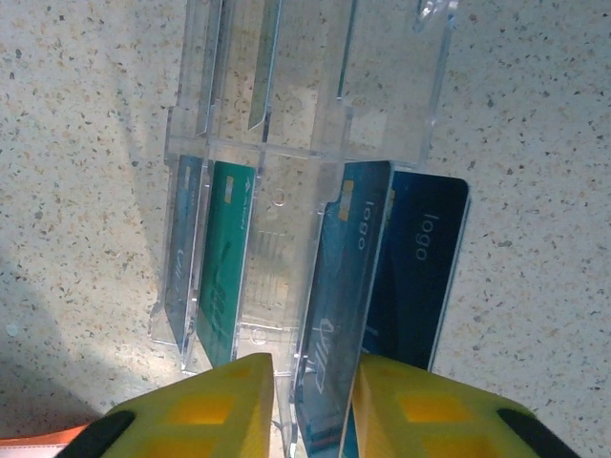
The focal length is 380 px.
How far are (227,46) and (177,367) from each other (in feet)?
0.59

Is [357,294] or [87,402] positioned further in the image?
[87,402]

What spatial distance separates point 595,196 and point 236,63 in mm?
200

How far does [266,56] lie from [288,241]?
0.10 m

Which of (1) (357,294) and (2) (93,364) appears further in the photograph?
(2) (93,364)

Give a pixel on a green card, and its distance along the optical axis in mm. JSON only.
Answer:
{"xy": [224, 253], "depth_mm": 148}

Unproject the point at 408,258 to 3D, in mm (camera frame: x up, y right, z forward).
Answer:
(-6, 26, 95)

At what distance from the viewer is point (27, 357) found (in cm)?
21.9

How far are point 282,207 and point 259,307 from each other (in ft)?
0.19

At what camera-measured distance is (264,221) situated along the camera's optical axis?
0.20 m

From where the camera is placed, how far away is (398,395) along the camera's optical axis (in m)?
0.07

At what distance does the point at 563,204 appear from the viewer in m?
0.20

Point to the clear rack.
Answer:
(286, 95)

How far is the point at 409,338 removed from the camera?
9.3 cm

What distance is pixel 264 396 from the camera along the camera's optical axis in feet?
0.26

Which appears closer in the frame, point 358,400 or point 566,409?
point 358,400

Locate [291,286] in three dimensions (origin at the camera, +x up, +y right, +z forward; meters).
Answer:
(-0.030, -0.008, 0.207)

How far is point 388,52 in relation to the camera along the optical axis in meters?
0.19

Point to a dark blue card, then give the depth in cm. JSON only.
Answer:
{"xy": [425, 253], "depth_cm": 9.1}

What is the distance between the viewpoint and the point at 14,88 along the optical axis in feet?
0.64
